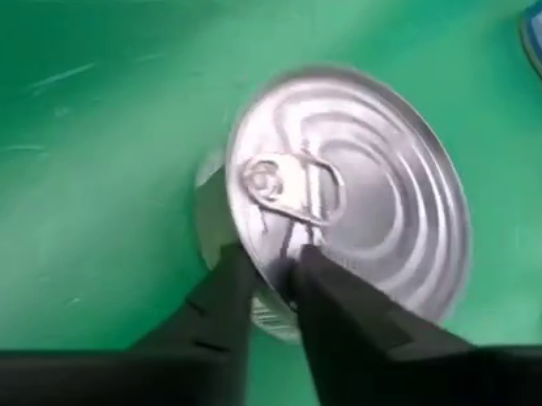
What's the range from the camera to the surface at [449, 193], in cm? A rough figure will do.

13 cm

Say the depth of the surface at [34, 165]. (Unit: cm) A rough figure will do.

11 cm

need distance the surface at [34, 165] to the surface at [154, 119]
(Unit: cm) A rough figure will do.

4 cm

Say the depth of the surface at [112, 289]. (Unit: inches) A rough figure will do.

4 in

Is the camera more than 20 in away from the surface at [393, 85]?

No

